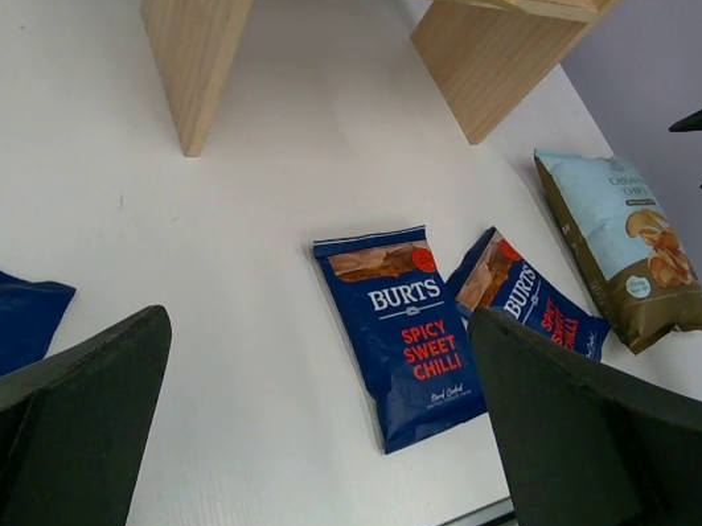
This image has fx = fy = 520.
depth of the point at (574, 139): 82.0 cm
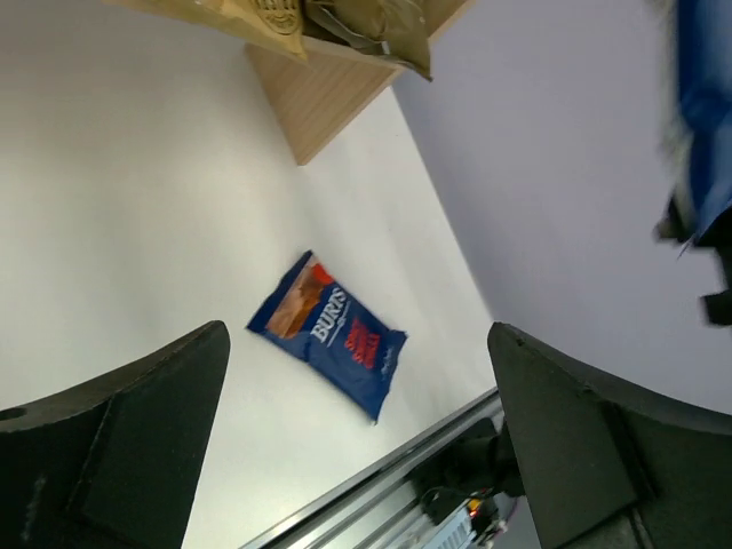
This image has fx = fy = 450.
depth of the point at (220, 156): 54.3 cm
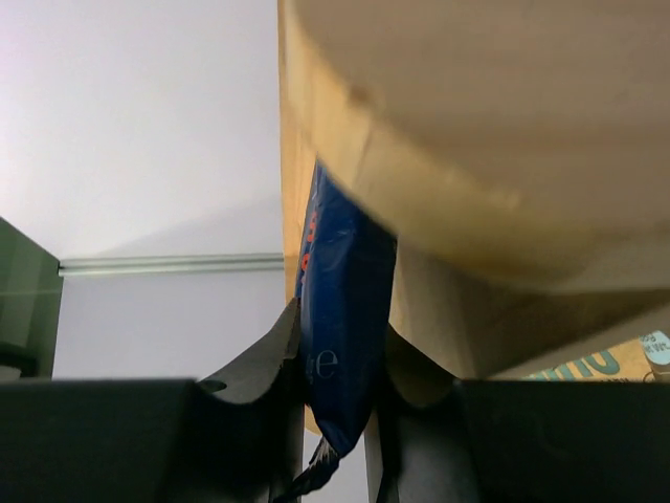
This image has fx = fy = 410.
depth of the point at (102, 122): 49.3 cm
